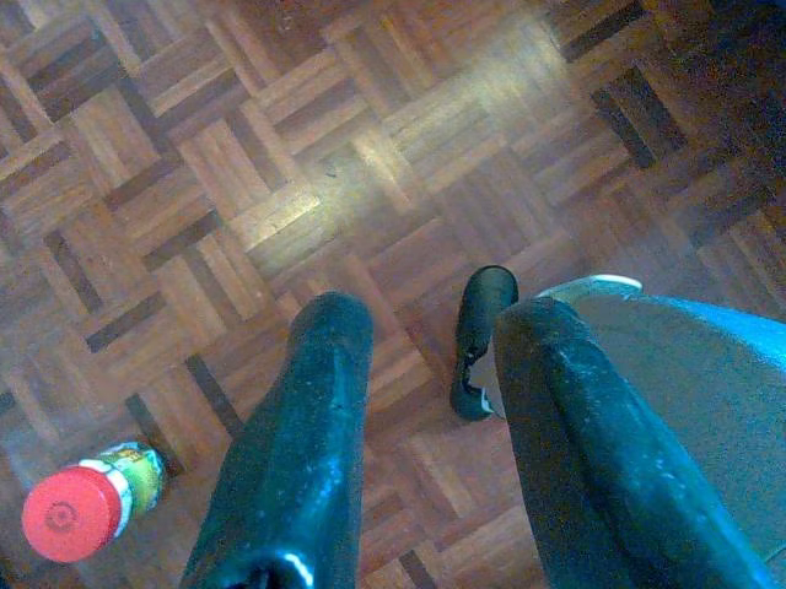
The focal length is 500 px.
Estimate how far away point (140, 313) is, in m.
0.678
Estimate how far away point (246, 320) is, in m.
0.670
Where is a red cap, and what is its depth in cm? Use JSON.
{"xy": [71, 509], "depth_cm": 56.2}
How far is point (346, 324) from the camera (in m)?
0.088
